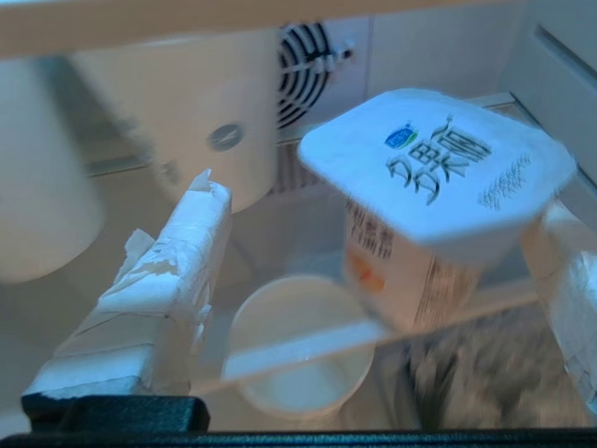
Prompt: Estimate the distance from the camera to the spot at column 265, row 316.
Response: It's 0.216 m away.

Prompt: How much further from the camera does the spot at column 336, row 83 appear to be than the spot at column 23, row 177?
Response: Around 0.072 m, I think.

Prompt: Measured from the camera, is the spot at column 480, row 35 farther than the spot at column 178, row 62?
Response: yes

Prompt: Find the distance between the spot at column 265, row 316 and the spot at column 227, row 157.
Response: It's about 0.091 m.

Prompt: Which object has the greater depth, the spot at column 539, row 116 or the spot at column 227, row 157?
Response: The spot at column 539, row 116, by depth.

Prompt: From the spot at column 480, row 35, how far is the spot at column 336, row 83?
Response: Close to 0.081 m.

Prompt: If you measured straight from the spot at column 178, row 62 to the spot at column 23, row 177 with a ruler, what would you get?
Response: ~0.069 m

